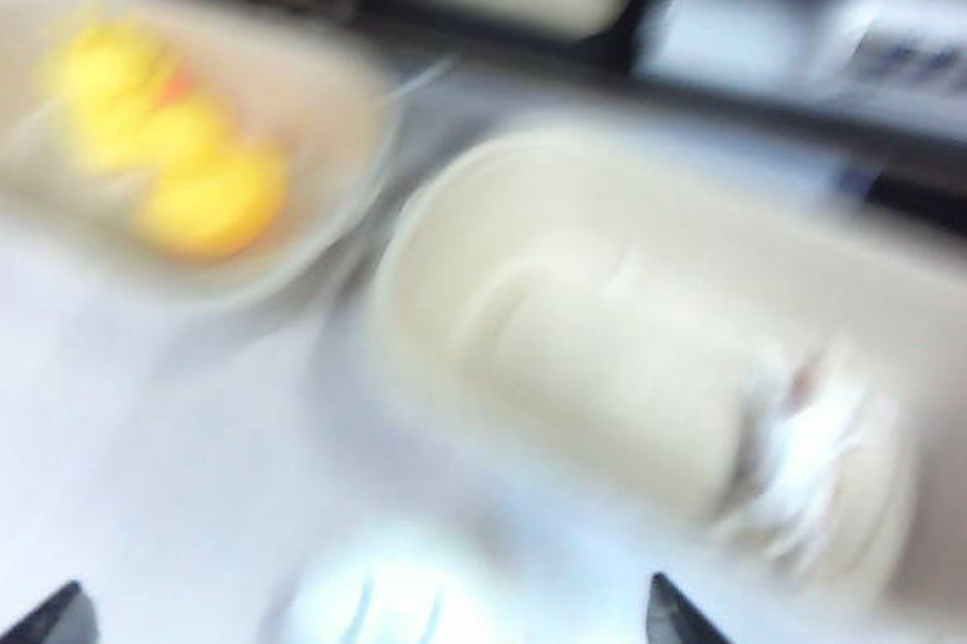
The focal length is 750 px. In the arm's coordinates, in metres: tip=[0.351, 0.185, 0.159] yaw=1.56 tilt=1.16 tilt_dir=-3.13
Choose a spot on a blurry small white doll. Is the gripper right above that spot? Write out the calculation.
Blurry small white doll: pixel (810, 453)
Spot straight below the gripper: below the picture
Gap right in the picture: about 0.110 m
Gap up in the picture: about 0.067 m
Picture right, in the arm's axes = (cos(yaw), sin(yaw)) = (cos(1.56), sin(1.56)) = (0.011, 1.000)
Picture up, in the arm's axes = (-sin(yaw), cos(yaw)) = (-1.000, 0.011)
Move = gap right * picture right + gap up * picture up = 0.110 * (0.011, 1.000) + 0.067 * (-1.000, 0.011) = (-0.066, 0.111) m
New position = tip + move = (0.351, 0.185) + (-0.066, 0.111) = (0.285, 0.296) m
Length of the move = sqrt((-0.066)^2 + 0.111^2) = 0.129 m
Lined up (within 0.02 m)? 0.129 >= 0.02, so no
